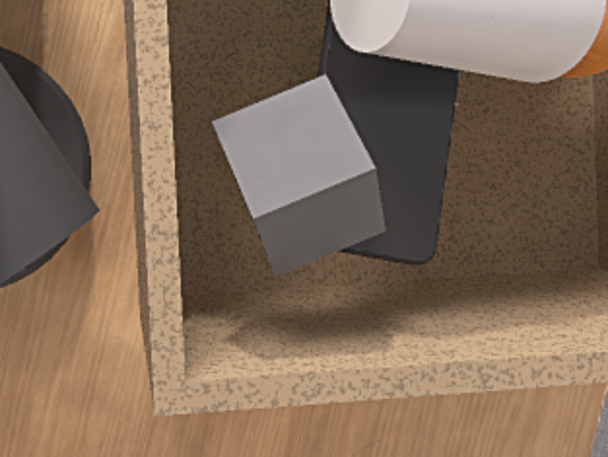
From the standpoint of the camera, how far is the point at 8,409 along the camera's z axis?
1.924ft

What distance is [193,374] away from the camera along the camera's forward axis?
1.293ft

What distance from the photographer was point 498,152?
0.627 m

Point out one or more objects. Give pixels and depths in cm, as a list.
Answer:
- block (302, 174): 40.2 cm

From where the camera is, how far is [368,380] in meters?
0.396

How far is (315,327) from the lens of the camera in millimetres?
482

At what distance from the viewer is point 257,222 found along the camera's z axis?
1.309 feet

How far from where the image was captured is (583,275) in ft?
2.036

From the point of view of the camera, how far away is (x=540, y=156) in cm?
63.3
